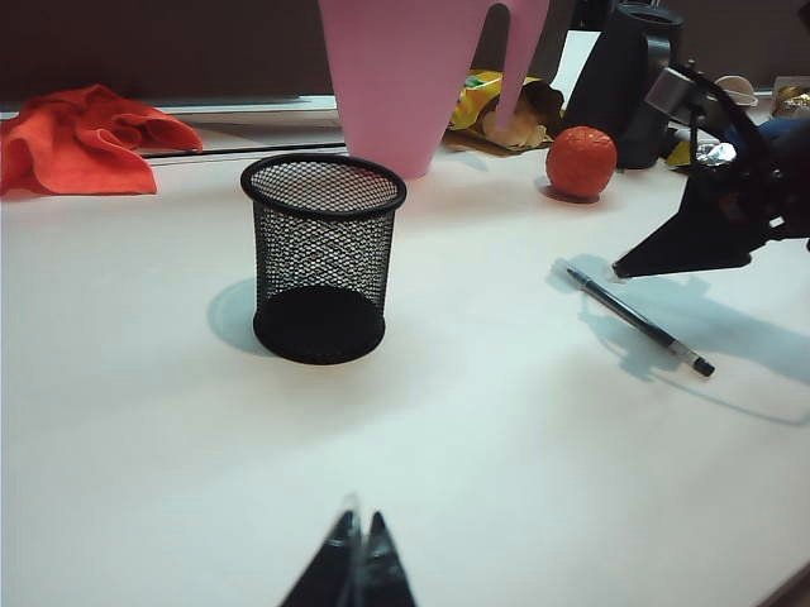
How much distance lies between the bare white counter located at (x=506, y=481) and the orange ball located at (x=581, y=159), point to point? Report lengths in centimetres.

~39.5 cm.

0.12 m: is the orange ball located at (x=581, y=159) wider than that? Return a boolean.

False

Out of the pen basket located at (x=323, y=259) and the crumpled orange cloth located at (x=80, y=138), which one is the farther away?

The crumpled orange cloth.

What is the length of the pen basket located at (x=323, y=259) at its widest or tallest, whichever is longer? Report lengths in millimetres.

~127 mm.

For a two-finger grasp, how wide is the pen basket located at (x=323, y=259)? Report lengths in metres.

~0.075 m.

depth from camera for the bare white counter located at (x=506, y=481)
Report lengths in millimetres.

~283 mm.

